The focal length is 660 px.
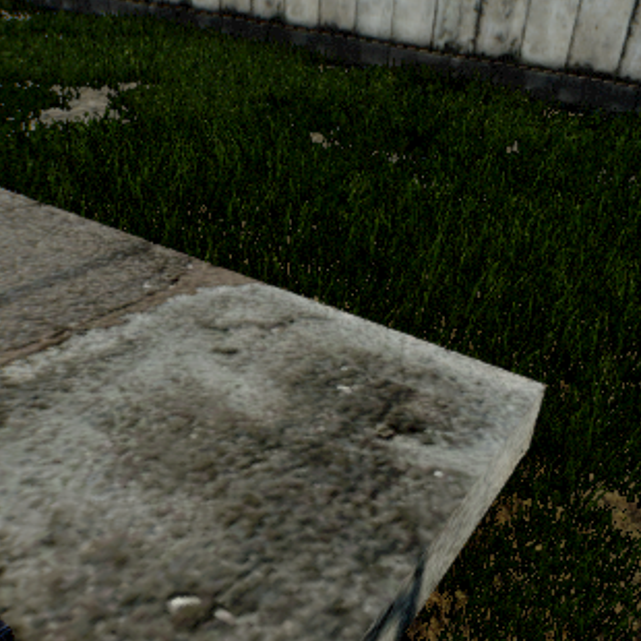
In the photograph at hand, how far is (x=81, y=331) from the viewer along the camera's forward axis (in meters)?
4.34

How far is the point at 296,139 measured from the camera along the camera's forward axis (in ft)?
37.3

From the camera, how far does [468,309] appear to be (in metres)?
5.78

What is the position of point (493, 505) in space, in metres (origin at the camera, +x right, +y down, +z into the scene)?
(1.10, 1.18, 4.02)

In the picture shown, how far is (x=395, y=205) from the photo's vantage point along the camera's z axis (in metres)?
7.93

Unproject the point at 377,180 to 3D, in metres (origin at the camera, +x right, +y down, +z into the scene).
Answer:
(0.75, -1.74, 8.57)

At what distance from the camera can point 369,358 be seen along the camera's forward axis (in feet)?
13.9

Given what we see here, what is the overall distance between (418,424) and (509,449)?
585mm

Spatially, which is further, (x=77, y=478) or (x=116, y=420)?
(x=116, y=420)

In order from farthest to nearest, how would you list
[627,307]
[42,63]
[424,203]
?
[42,63]
[424,203]
[627,307]

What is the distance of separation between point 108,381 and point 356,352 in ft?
4.95

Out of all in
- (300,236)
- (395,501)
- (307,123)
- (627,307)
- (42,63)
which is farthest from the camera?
(42,63)

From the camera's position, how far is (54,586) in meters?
2.58

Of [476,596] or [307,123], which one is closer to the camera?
[476,596]

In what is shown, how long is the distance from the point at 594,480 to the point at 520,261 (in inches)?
127

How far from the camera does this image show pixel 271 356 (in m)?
4.18

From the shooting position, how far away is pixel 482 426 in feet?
11.9

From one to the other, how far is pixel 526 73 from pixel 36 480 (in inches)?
658

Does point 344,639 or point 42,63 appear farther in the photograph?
point 42,63

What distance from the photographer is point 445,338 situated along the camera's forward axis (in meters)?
5.39

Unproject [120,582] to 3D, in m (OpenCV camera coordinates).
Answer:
(-0.78, 1.04, 2.61)

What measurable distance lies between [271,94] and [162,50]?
4714 mm

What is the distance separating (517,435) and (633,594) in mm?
1074
